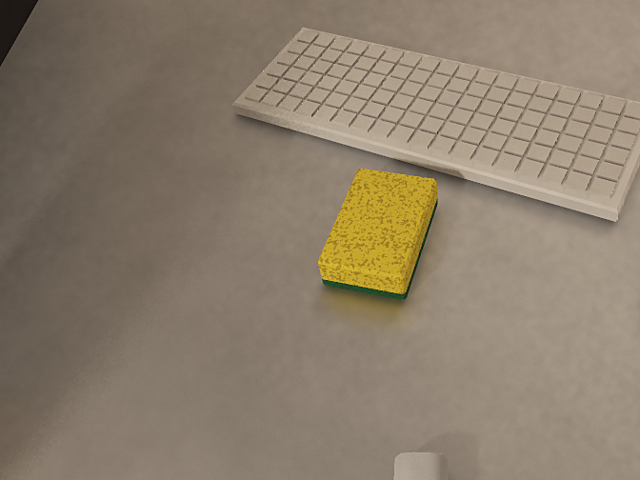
Who's closer to the camera, the keyboard @ (458, 119) or the sponge @ (379, 233)?
(A) the sponge
(B) the keyboard

A

How far would I have to move to get from the keyboard @ (458, 119) to point (588, 348) in a straight line?
(A) 35.4 cm
(B) 23.4 cm

B

What distance is point (208, 290) from the camera at?
(A) 57.2 cm
(B) 85.2 cm

A

How far is point (442, 401) from where the picture was taken?
(A) 22.2 cm
(B) 15.1 cm
(C) 48.1 cm
(D) 32.7 cm

C

Check whether point (588, 348) lies at a greater depth than point (487, 82).
(A) Yes
(B) No

B

From where this photo was taken, how far away is point (565, 192)?
(A) 56.2 cm
(B) 34.2 cm

A

